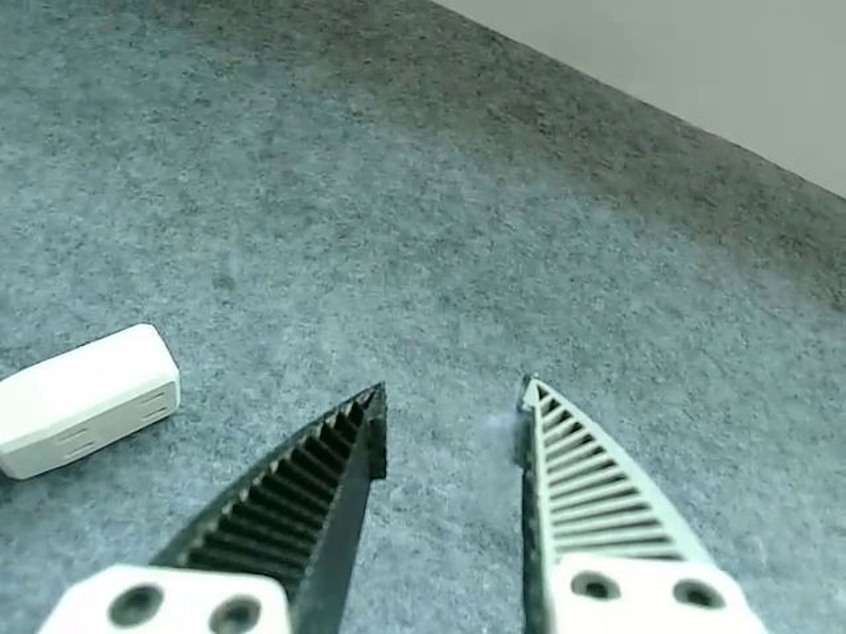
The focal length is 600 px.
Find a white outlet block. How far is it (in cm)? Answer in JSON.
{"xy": [86, 398], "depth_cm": 15.8}
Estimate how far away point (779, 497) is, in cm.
24.9
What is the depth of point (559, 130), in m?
0.331
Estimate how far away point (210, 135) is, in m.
0.250
